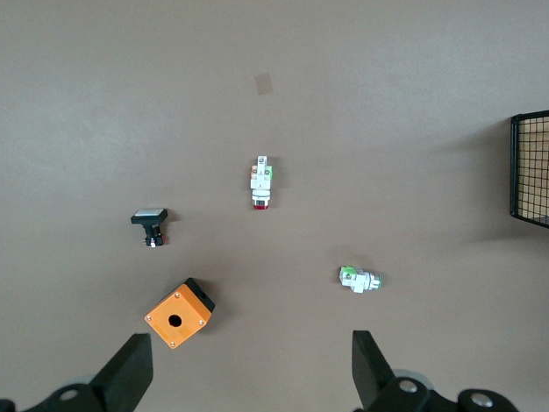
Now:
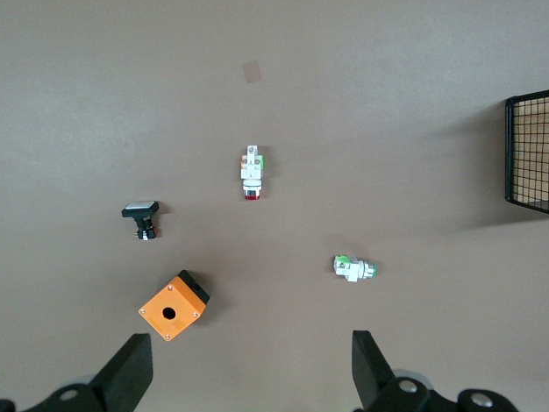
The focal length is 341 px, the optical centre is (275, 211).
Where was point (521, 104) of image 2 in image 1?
[526, 122]
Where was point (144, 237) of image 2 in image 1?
[152, 244]
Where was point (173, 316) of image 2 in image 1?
[178, 324]
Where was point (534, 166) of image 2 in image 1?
[539, 183]
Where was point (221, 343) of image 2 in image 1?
[225, 351]
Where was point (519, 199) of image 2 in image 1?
[524, 214]
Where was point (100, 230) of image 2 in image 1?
[108, 236]
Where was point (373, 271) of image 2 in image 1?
[378, 282]
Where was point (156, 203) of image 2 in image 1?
[165, 211]
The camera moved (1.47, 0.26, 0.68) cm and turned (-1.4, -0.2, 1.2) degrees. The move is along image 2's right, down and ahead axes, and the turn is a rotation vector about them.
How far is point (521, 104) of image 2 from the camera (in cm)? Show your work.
Match in image 1: (526, 122)
Lens distortion: small
Without the rotation = (526, 122) rotated by (1.4, 0.2, -1.2) degrees = (528, 107)
Disparity in x = 528 - 521 = 7 px, too small to triangulate
Depth ≈ 48.5 cm
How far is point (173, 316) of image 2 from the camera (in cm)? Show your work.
Match in image 1: (178, 324)
Lens distortion: small
Without the rotation = (178, 324) rotated by (1.4, 0.2, -1.2) degrees = (182, 317)
Disparity in x = 182 - 173 = 9 px, too small to triangulate
Depth ≈ 55.0 cm
